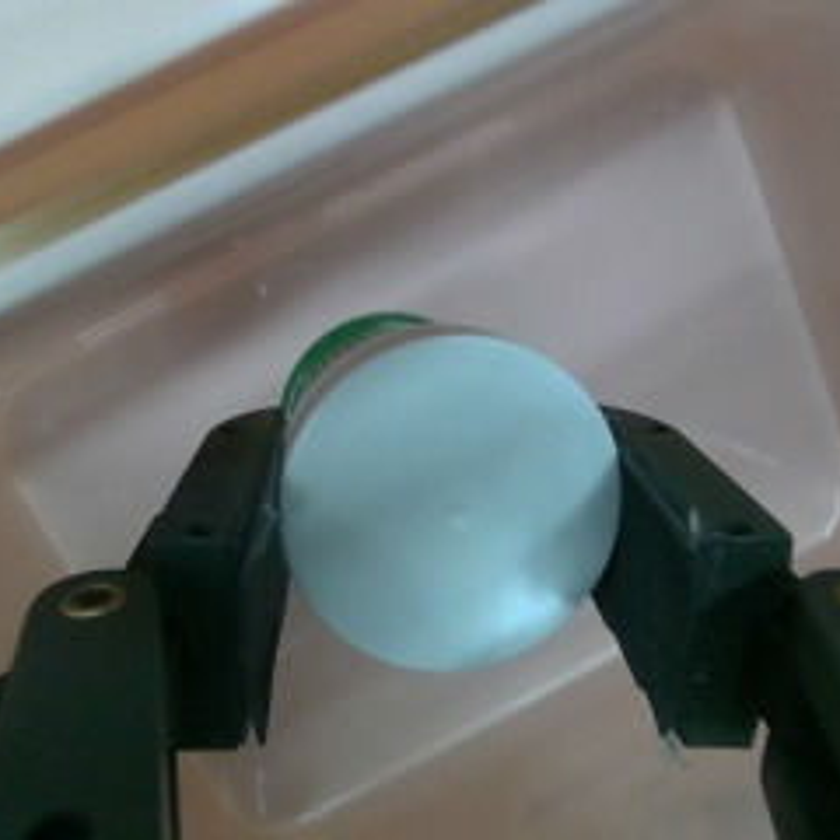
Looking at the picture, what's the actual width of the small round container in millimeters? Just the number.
39
